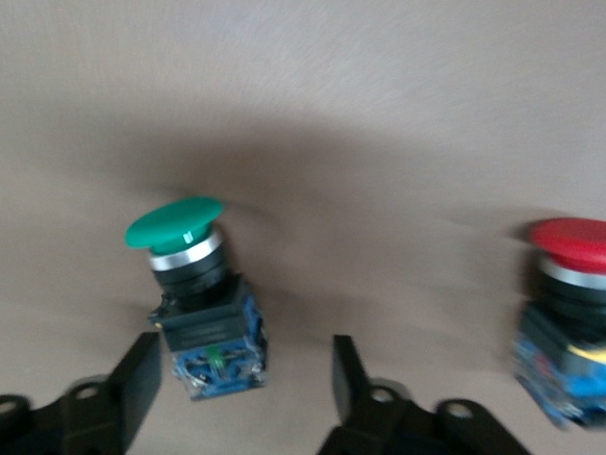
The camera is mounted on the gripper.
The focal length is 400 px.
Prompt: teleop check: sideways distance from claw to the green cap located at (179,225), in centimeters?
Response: 2.5 centimeters left to line up with the green cap located at (179,225).

